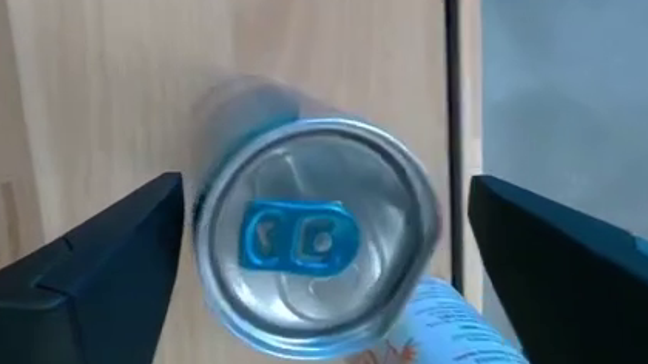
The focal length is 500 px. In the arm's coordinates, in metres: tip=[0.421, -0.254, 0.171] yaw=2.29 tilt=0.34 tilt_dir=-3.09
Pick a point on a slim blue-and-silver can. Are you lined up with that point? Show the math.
Slim blue-and-silver can: at (318, 225)
Where the gripper would land: (334, 188)
Gap right in the picture ≈ -0.005 m
Gap up in the picture ≈ -0.007 m
Picture right, in the arm's axes = (cos(yaw), sin(yaw)) = (cos(2.29), sin(2.29)) = (-0.659, 0.752)
Picture up, in the arm's axes = (-sin(yaw), cos(yaw)) = (-0.752, -0.659)
Move = gap right × picture right + gap up × picture up = -0.005 × (-0.659, 0.752) + (-0.007) × (-0.752, -0.659) = (0.009, 0.001) m
Goal = tip + move = (0.421, -0.254) + (0.009, 0.001) = (0.430, -0.253) m
Length of the move = √(0.009² + 0.001²) = 0.009 m
Lined up (within 0.02 m)? 0.009 < 0.02, so yes
